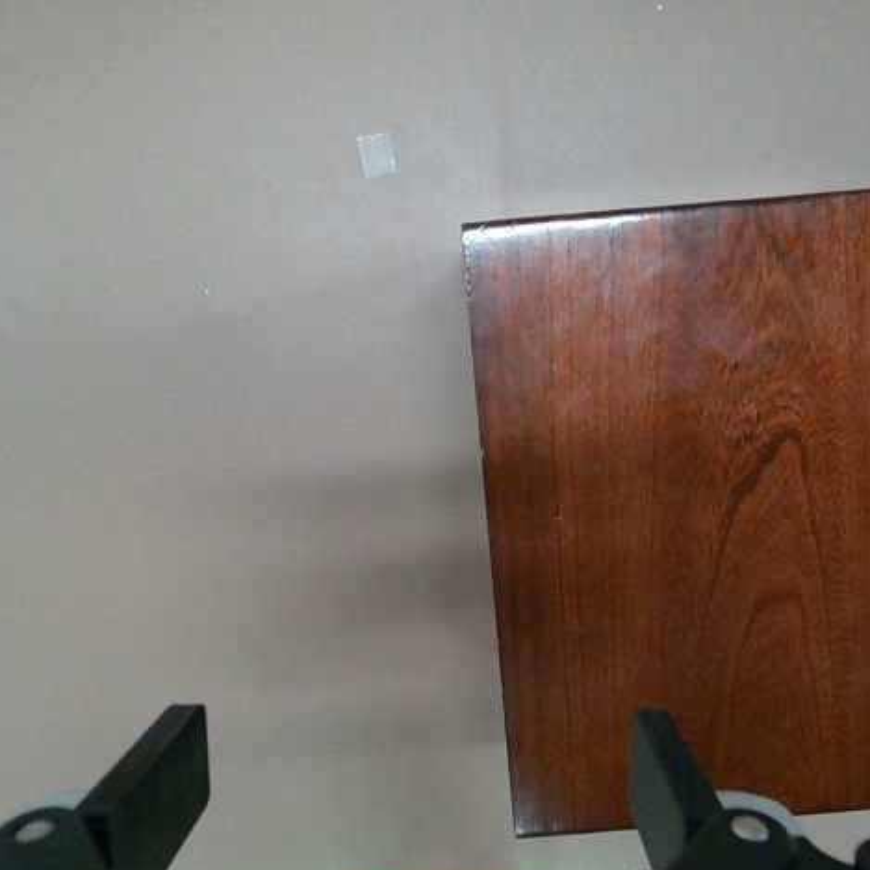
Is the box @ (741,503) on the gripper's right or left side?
right
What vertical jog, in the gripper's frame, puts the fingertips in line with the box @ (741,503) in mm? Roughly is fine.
18 mm up
